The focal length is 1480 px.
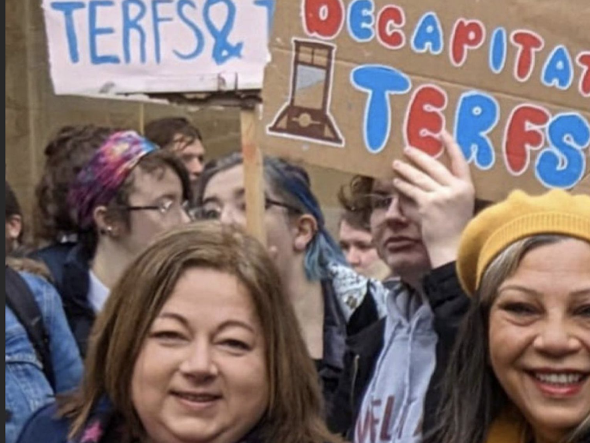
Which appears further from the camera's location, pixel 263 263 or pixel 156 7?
pixel 156 7

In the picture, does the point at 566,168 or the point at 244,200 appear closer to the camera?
the point at 566,168

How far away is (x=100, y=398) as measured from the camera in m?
3.08

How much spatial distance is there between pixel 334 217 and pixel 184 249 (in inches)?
157

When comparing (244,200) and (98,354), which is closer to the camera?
(98,354)

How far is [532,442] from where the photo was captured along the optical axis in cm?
300

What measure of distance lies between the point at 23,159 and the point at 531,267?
471 centimetres

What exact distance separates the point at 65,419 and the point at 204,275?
46 cm

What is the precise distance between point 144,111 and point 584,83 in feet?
12.0

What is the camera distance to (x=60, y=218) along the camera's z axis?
4.28 m

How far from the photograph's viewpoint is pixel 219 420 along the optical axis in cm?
289

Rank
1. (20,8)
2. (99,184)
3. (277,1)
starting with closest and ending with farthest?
(277,1) < (99,184) < (20,8)

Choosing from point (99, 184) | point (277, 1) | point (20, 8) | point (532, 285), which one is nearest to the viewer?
point (532, 285)

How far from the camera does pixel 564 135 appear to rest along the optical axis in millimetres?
3366

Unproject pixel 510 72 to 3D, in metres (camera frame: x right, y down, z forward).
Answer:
(0.50, -0.34, 3.43)

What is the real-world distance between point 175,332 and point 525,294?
69 cm

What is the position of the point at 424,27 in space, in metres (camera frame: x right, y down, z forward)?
(0.30, -0.46, 3.48)

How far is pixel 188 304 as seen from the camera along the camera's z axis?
293 centimetres

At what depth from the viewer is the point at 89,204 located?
419 centimetres

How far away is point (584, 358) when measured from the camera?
284 cm

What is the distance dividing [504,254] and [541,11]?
2.37 ft

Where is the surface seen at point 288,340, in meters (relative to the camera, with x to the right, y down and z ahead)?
(-0.01, 0.24, 2.95)

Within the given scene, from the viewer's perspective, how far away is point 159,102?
12.8 feet
